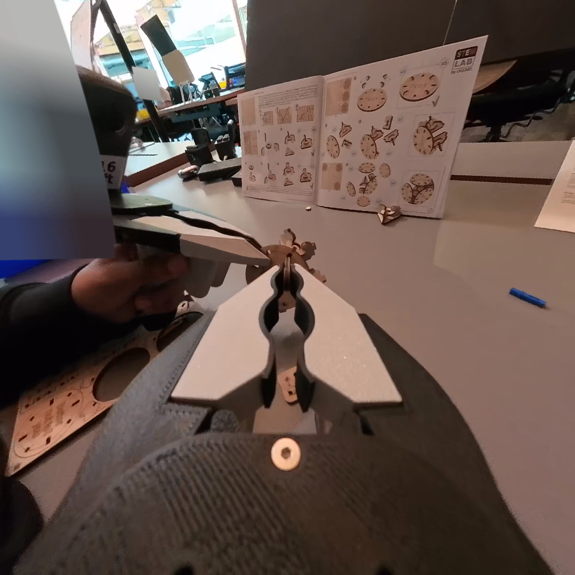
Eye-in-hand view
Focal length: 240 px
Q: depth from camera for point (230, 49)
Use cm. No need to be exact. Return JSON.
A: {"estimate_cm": 472}
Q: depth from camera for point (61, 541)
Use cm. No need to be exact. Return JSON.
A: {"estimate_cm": 4}
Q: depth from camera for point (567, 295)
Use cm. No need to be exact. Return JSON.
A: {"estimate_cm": 20}
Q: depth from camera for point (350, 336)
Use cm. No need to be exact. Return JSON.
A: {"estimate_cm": 8}
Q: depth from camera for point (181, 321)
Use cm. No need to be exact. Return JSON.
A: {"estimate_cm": 27}
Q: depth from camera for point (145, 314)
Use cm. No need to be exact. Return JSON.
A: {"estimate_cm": 24}
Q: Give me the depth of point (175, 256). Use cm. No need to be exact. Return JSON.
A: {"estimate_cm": 19}
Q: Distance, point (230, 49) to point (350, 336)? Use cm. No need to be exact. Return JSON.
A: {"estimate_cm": 669}
